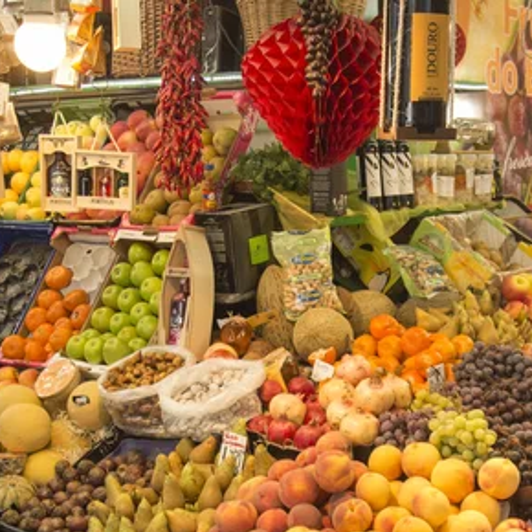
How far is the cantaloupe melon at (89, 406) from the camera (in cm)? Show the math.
Endpoints: (80, 383), (95, 432)
Physical size ≈ 23.7 cm
Size in the image = sqrt((95 - 80)^2 + (432 - 383)^2) = 51 px
Focal length ≈ 890 px
Distance from the camera = focal length * physical size / size in the image = 890 * 23.7 / 51 = 413.6 cm
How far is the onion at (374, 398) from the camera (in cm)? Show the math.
Endpoints: (353, 395), (394, 395)
Physical size ≈ 16.1 cm
Size in the image = 394 - 353 = 41 px
Distance from the camera = focal length * physical size / size in the image = 890 * 16.1 / 41 = 349.5 cm
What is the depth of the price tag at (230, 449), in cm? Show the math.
Endpoints: (245, 434), (236, 472)
Physical size ≈ 15.3 cm
Size in the image = sqrt((245 - 236)^2 + (472 - 434)^2) = 39 px
Distance from the camera = focal length * physical size / size in the image = 890 * 15.3 / 39 = 349.2 cm
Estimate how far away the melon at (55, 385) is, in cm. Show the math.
Endpoints: (70, 360), (42, 406)
Physical size ≈ 25.5 cm
Size in the image = sqrt((70 - 42)^2 + (406 - 360)^2) = 54 px
Distance from the camera = focal length * physical size / size in the image = 890 * 25.5 / 54 = 420.3 cm
